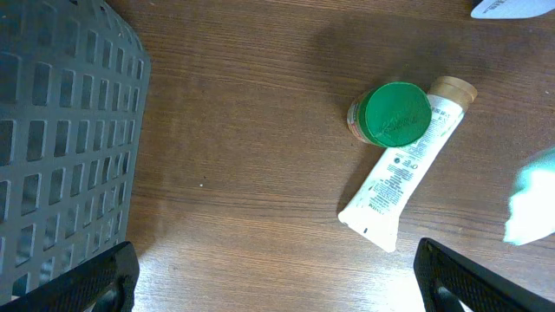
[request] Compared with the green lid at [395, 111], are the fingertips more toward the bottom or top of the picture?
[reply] The fingertips are nearer the bottom of the picture than the green lid at [395, 111].
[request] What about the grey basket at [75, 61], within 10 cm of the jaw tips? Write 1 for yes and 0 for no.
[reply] 0
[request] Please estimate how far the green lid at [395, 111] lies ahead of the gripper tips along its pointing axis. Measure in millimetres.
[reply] The green lid at [395, 111] lies ahead of the gripper tips, along the gripper axis, by 197 mm.
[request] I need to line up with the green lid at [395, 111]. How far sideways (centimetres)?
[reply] For the fingers to line up with the green lid at [395, 111], the hand should shift 11.5 cm to the right.
